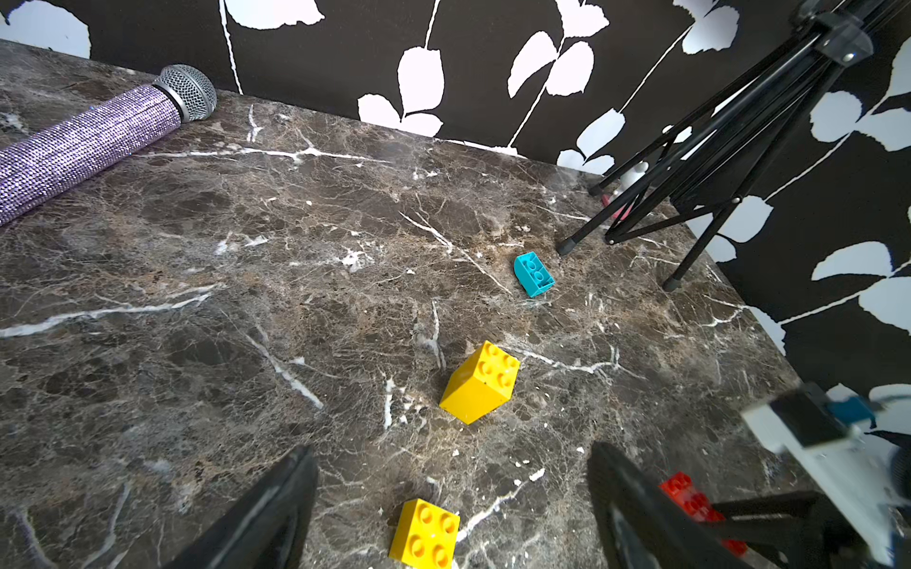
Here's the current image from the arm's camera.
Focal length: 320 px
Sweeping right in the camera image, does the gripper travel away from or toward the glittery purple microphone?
Away from.
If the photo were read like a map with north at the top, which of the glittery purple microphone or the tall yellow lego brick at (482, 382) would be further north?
The glittery purple microphone.
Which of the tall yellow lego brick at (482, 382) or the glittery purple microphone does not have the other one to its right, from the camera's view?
The tall yellow lego brick.
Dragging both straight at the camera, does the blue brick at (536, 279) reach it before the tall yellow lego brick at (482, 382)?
No.
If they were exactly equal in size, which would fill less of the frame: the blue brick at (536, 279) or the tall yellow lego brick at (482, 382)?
The blue brick.
